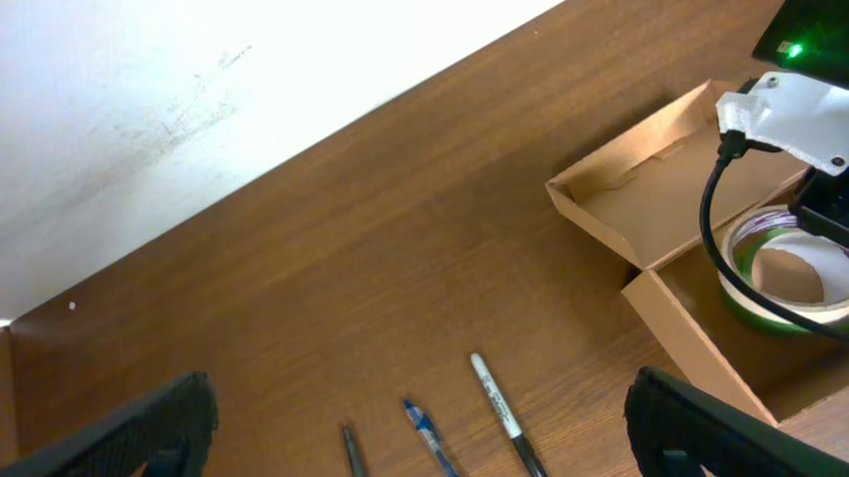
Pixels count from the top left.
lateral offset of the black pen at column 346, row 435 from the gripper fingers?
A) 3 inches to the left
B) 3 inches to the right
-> A
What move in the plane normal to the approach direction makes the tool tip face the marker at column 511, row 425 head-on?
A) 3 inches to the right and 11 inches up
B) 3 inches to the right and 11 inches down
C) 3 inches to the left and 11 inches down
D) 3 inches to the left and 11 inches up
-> B
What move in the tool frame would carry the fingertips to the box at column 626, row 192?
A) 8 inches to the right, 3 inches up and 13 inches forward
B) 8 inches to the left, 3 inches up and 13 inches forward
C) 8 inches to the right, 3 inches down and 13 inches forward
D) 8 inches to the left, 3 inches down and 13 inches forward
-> C
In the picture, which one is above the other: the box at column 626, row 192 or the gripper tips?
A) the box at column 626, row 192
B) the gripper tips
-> A
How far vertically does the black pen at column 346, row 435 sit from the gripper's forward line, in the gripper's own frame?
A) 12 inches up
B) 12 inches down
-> B
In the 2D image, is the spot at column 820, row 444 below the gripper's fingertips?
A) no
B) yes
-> B
